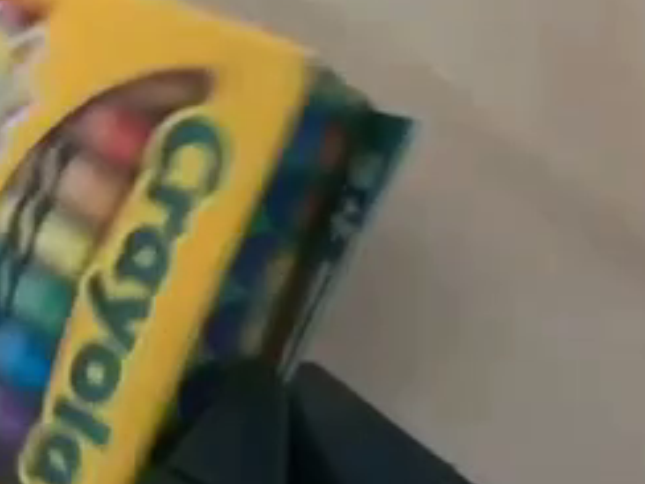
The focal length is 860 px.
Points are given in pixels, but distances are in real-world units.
The distance of point [104, 345] from point [574, 191] is about 7.8 centimeters.
Going straight from point [331, 334] to point [463, 458] covers 2.7 centimeters.
The camera sees point [574, 191] at a depth of 13.8 centimeters.
The camera sees point [331, 334] at a depth of 13.5 centimeters.
From the viewpoint of this photo, point [35, 83] is 10.5 centimeters away.
